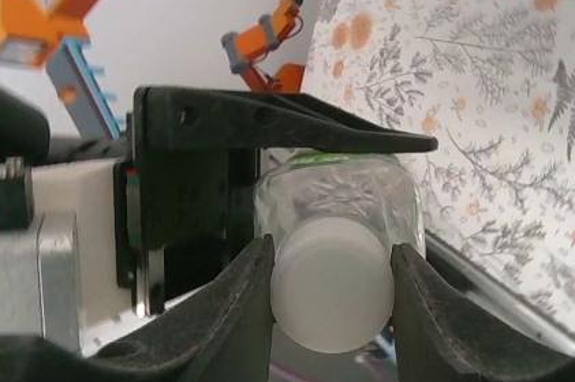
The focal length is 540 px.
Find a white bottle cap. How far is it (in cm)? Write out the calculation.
Location: (332, 294)
Endpoints: (331, 217), (331, 352)
Apparent span = 352 - 217 = 135 px
True span ≈ 3.5 cm
Depth = focal length · true span / apparent span = 540 · 3.5 / 135 = 14.0 cm
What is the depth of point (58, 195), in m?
0.172
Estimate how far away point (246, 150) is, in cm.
24.9
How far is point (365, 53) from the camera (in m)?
0.573
